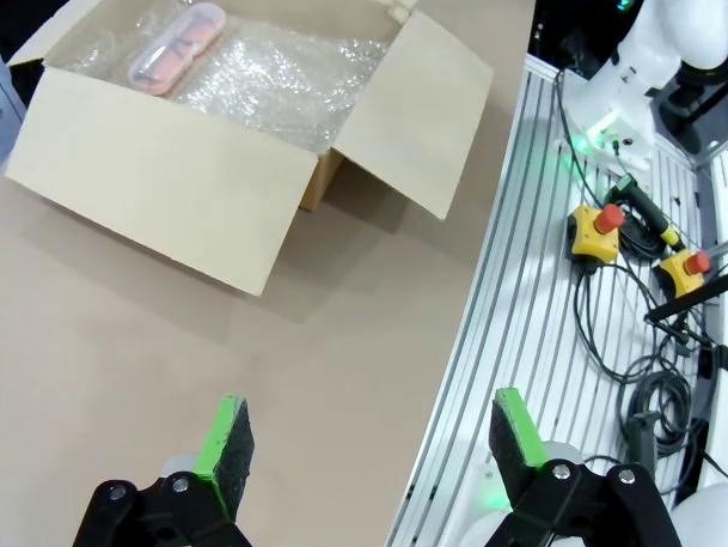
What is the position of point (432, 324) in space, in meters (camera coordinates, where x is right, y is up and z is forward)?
(0.068, -0.051, 0.426)

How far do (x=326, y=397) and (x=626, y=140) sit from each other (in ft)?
2.44

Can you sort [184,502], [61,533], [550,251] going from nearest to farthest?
[184,502] → [61,533] → [550,251]

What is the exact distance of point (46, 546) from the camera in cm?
27.9

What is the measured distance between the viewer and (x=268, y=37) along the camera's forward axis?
0.51 metres

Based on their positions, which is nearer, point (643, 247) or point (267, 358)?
point (267, 358)

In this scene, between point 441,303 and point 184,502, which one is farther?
point 441,303

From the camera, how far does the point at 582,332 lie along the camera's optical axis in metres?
0.62

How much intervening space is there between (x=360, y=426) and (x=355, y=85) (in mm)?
389

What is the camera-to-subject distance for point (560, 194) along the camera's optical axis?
0.71 m

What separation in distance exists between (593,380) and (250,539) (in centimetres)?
53.7

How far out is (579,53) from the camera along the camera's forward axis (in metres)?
1.86

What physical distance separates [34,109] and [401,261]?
0.44 meters

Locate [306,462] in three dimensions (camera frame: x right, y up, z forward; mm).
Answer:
(-51, -169, 361)

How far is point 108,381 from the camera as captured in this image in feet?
1.15

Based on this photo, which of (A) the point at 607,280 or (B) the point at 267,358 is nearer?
(B) the point at 267,358

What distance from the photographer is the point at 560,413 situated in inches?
22.44

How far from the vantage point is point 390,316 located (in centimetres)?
42.1

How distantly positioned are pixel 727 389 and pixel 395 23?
2.767ft

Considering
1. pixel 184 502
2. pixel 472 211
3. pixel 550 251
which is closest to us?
pixel 184 502

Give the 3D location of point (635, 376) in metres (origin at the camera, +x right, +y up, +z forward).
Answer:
(0.448, -0.167, 0.604)

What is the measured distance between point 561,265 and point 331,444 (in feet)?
1.58

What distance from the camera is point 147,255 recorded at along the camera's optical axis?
0.40m
